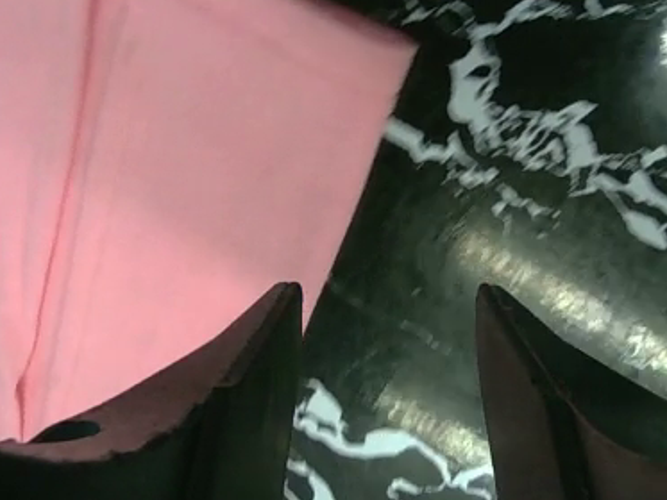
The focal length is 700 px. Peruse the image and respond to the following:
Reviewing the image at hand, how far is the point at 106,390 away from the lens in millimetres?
305

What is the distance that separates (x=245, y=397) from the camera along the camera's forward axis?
0.099m

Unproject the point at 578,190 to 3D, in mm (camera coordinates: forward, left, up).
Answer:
(208, -75, 18)

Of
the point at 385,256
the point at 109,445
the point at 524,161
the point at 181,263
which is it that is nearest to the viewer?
the point at 109,445

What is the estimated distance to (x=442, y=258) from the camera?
23.3cm

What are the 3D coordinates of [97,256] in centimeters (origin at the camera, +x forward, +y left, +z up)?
(28.0, 9.1, -0.2)

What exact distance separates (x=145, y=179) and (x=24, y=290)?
84 millimetres

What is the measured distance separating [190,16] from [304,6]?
4.0 centimetres

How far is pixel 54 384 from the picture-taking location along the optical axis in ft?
1.031

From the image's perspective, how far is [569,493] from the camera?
7.4 cm

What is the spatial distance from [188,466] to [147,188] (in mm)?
199

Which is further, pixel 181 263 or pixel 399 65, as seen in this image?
pixel 181 263

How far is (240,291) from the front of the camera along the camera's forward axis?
0.862 feet

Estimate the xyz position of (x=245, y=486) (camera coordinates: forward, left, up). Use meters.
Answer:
(0.100, 0.012, -0.033)

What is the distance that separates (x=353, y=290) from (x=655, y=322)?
0.101 metres

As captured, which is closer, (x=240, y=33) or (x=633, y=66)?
(x=633, y=66)

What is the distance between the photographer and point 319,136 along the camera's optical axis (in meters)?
0.228

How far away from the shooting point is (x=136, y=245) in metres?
0.272

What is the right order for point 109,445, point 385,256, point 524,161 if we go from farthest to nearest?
point 385,256, point 524,161, point 109,445

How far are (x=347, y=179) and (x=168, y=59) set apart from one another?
0.073 m

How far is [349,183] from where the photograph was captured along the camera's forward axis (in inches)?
9.08

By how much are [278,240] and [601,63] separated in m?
0.122
